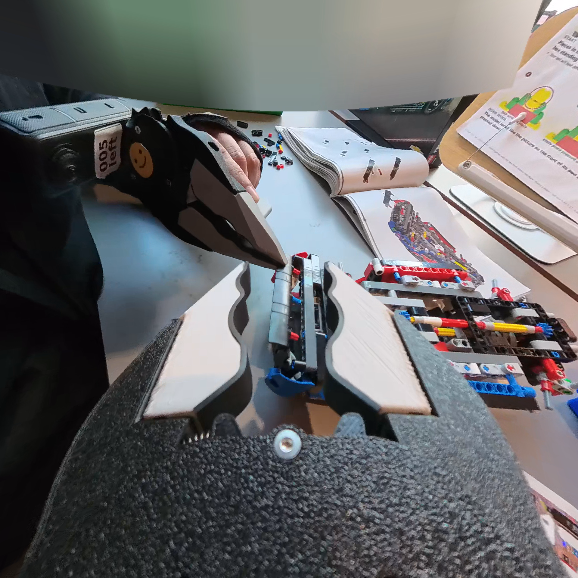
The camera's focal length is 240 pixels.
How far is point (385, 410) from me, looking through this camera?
62 mm
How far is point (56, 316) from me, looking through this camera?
188 mm
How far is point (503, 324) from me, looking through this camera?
213 mm
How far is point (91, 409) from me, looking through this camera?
204 mm
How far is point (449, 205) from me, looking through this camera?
468 mm
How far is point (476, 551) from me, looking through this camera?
39 mm
